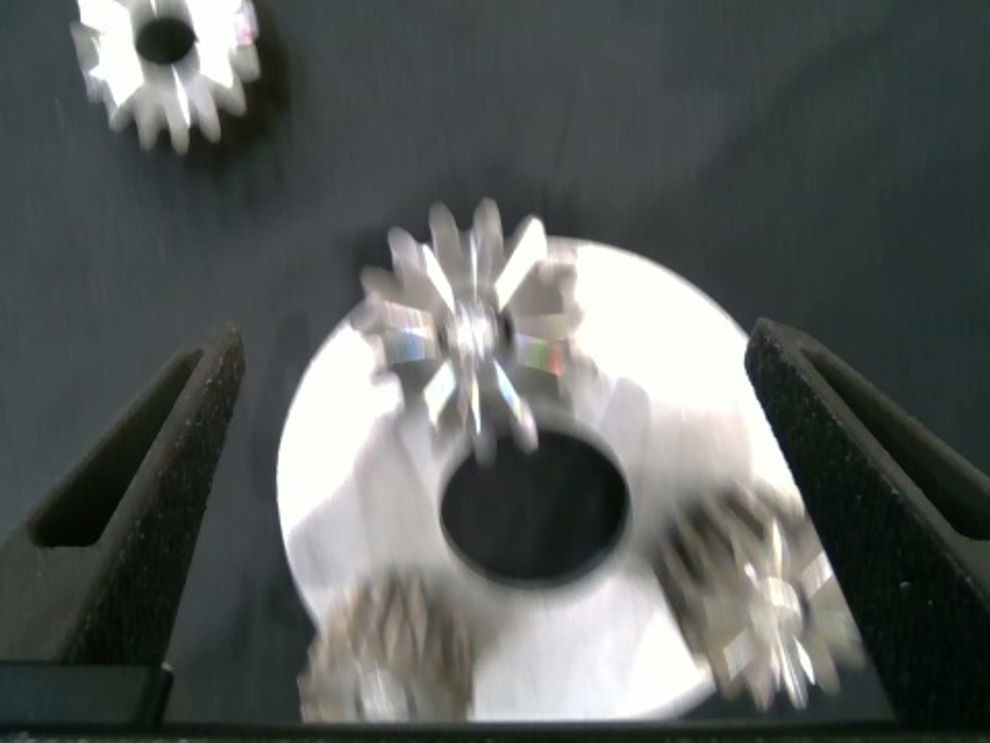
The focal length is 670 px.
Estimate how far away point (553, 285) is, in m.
0.164
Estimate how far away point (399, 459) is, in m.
0.178
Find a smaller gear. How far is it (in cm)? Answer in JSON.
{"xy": [757, 599], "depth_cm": 15.0}
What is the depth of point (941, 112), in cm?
16.1
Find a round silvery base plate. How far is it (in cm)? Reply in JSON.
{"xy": [582, 657], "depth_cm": 18.2}
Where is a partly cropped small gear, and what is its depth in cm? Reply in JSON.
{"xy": [390, 671], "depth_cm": 15.9}
